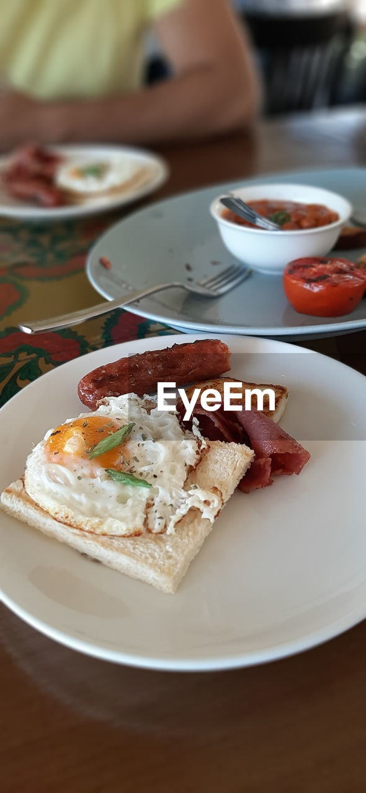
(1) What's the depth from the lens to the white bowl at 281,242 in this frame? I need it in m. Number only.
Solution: 0.705
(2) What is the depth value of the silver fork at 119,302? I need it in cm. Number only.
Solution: 67.4
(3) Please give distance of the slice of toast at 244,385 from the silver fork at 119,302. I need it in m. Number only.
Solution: 0.142
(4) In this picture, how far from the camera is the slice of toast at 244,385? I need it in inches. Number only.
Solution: 22.8
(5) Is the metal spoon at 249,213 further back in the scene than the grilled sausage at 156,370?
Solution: Yep
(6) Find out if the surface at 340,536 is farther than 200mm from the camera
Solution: Yep
